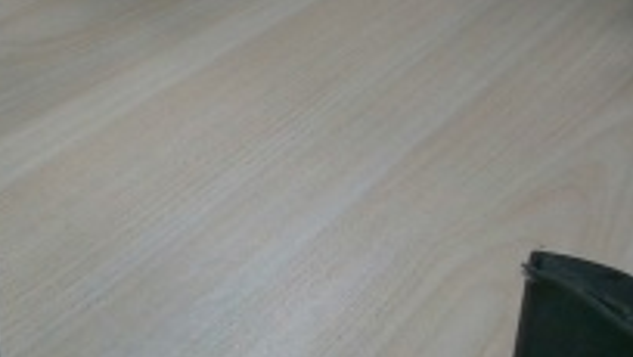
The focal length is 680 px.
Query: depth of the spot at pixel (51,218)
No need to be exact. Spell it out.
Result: one hundred eighty-four millimetres
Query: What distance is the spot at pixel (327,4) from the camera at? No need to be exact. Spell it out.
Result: two hundred eighty-nine millimetres
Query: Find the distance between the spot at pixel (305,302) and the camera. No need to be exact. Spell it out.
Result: one hundred seventy-five millimetres
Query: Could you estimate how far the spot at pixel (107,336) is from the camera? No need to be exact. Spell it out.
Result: one hundred fifty-eight millimetres
